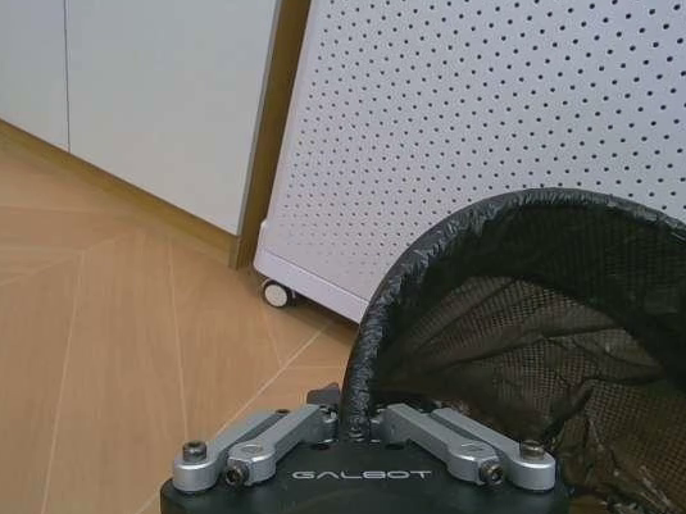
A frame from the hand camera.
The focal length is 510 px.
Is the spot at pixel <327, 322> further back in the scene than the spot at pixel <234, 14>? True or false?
True

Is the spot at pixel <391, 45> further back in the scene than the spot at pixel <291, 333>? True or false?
False

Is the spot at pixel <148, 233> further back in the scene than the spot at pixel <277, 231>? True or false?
True

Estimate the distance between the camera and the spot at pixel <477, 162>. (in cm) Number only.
60.5

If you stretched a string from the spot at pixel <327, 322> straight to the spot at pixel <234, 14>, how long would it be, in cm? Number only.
47.7

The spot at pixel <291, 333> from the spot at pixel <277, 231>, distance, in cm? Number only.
16.0

